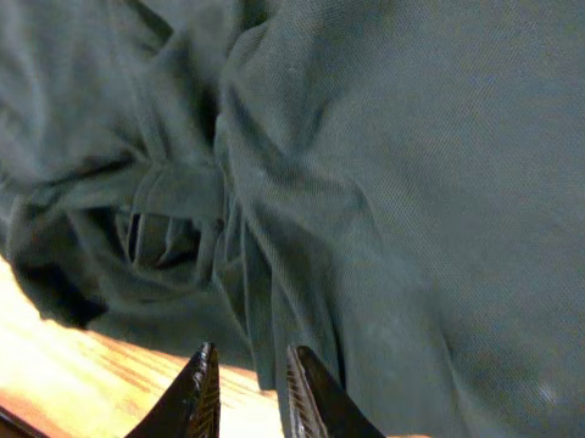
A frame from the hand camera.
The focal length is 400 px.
Query: Depth to point (x=96, y=189), please. Report lengths in inches.
Result: 7.4 in.
Query: i need the depth for point (x=316, y=325)
Report lengths in inches.
Result: 7.1 in.
Query: What depth does the camera see point (x=178, y=265) at, in inches?
Result: 8.1 in.
